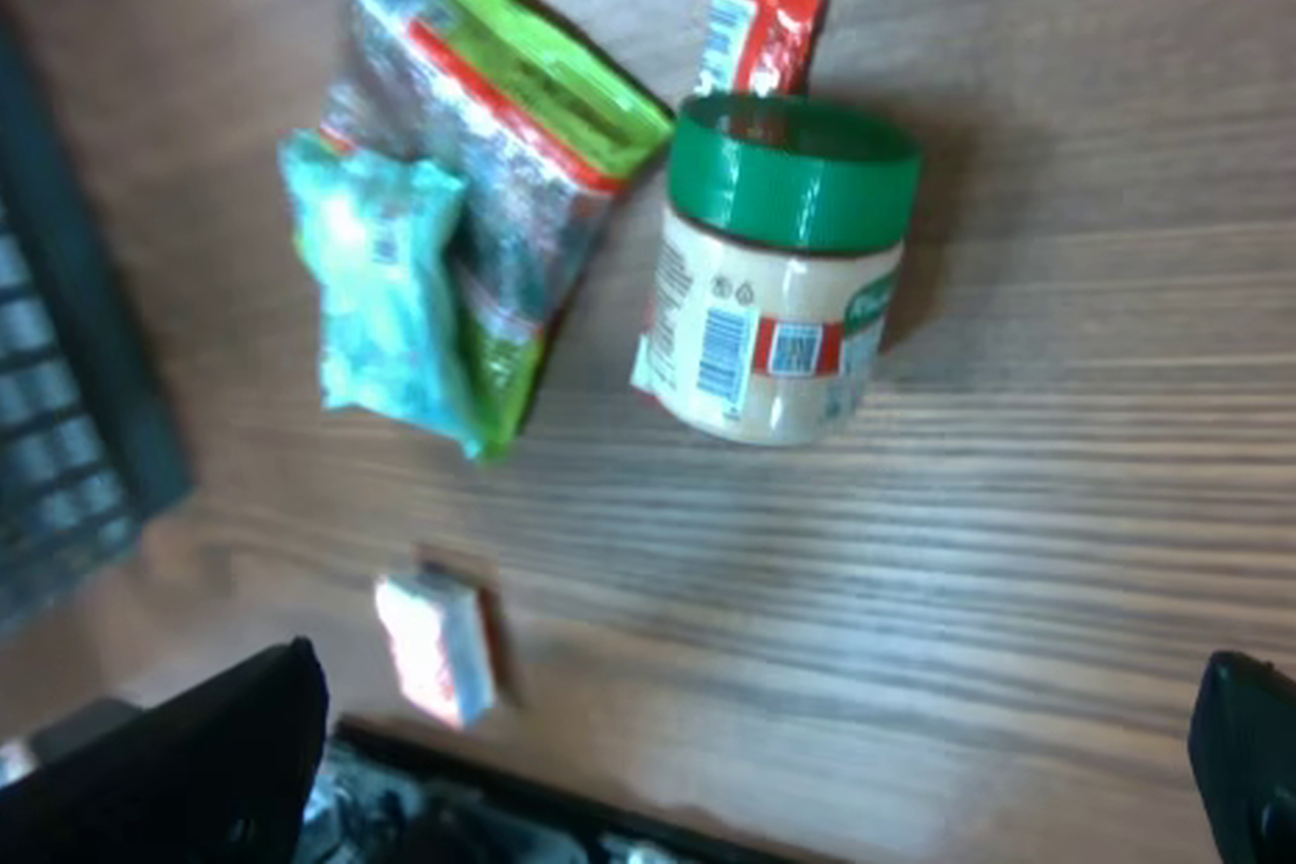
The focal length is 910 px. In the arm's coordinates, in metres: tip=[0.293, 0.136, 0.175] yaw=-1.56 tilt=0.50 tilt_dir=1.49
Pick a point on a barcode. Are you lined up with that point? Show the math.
Barcode: pixel (801, 335)
Spot straight below the gripper: (1091, 262)
Gap right in the image ≈ -0.058 m
Gap up in the image ≈ -0.012 m
Image right, in the arm's axes = (cos(yaw), sin(yaw)) = (cos(-1.56), sin(-1.56)) = (0.011, -1.000)
Image up, in the arm's axes = (-sin(yaw), cos(yaw)) = (1.000, 0.011)
Move = gap right · image right + gap up · image up = -0.058 · (0.011, -1.000) + (-0.012) · (1.000, 0.011) = (-0.013, 0.058) m
New position = tip + move = (0.293, 0.136) + (-0.013, 0.058) = (0.280, 0.194) m
Distance to move = √((-0.013)² + 0.058²) = 0.059 m
Lined up (within 0.02 m)? 0.059 ≥ 0.02, so no
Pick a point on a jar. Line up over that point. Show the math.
Jar: pixel (795, 171)
Spot straight below the gripper: (1091, 262)
Gap right in the image ≈ -0.059 m
Gap up in the image ≈ 0.030 m
Image right, in the arm's axes = (cos(yaw), sin(yaw)) = (cos(-1.56), sin(-1.56)) = (0.011, -1.000)
Image up, in the arm's axes = (-sin(yaw), cos(yaw)) = (1.000, 0.011)
Move = gap right · image right + gap up · image up = -0.059 · (0.011, -1.000) + 0.030 · (1.000, 0.011) = (0.029, 0.059) m
New position = tip + move = (0.293, 0.136) + (0.029, 0.059) = (0.322, 0.195) m
Distance to move = √(0.029² + 0.059²) = 0.066 m
Lined up to begin with (within 0.02 m)? 0.066 ≥ 0.02, so no
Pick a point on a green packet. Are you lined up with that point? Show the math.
Green packet: pixel (472, 87)
Spot straight below the gripper: (1091, 262)
Gap right in the image ≈ -0.201 m
Gap up in the image ≈ 0.039 m
Image right, in the arm's axes = (cos(yaw), sin(yaw)) = (cos(-1.56), sin(-1.56)) = (0.011, -1.000)
Image up, in the arm's axes = (-sin(yaw), cos(yaw)) = (1.000, 0.011)
Move = gap right · image right + gap up · image up = -0.201 · (0.011, -1.000) + 0.039 · (1.000, 0.011) = (0.037, 0.201) m
New position = tip + move = (0.293, 0.136) + (0.037, 0.201) = (0.330, 0.337) m
Distance to move = √(0.037² + 0.201²) = 0.204 m
Lined up (within 0.02 m)? 0.204 ≥ 0.02, so no
